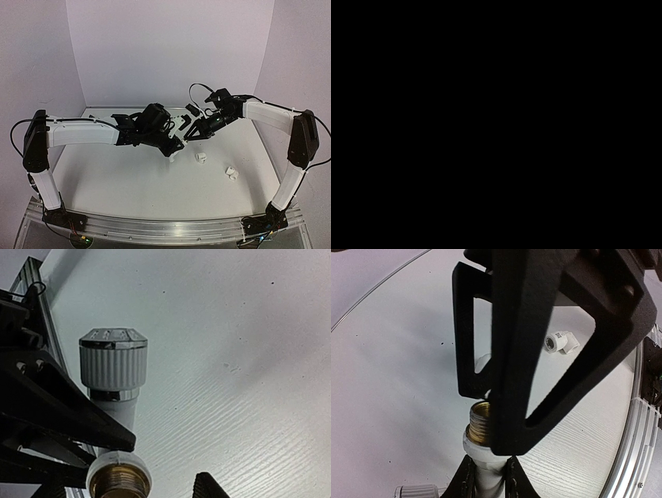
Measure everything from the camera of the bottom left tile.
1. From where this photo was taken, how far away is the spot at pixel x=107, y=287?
435 millimetres
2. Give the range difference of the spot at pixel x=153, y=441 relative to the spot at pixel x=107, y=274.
-100 millimetres
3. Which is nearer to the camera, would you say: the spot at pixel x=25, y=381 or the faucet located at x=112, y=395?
the spot at pixel x=25, y=381
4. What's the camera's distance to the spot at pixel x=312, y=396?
233 millimetres
